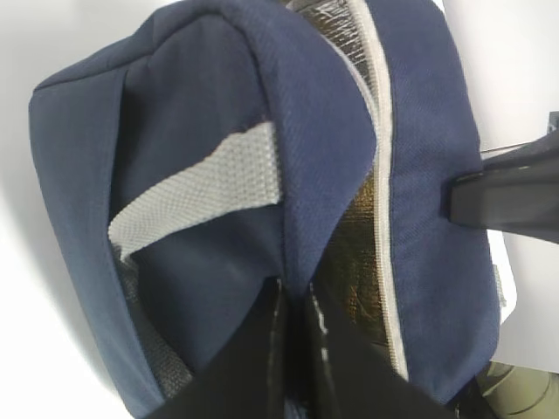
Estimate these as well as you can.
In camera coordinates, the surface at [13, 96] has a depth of 30 cm.
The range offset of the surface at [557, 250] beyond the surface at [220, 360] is 64 cm.
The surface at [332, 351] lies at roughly 9 cm from the camera.
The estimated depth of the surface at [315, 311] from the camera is 10 cm.
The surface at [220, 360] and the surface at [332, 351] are 2 cm apart.
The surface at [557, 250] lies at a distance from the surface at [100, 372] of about 72 cm.
